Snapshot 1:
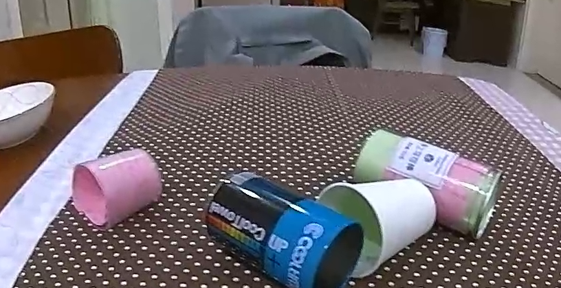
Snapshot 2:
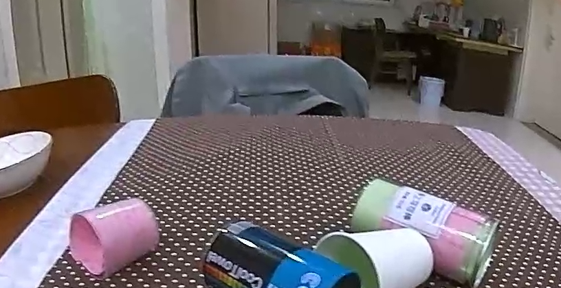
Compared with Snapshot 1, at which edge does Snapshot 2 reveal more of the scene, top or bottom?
Top
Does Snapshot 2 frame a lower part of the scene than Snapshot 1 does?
No
